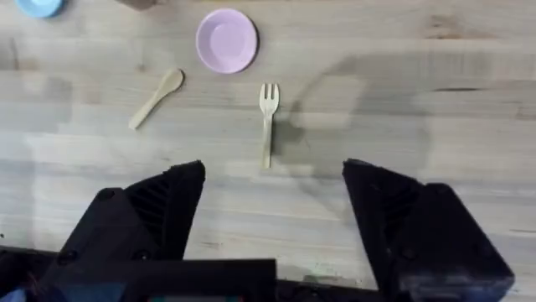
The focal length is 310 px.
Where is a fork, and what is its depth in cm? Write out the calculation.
Position in the image: (267, 126)
Endpoints: (269, 83), (269, 167)
Span in pixels = 167 - 83 = 84 px
Real span ≈ 11.1 cm
Distance = focal length · real span / span in pixels = 310 · 11.1 / 84 = 41.0 cm
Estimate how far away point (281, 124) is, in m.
0.403
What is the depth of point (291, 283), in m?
0.437
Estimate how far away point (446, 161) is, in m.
0.378
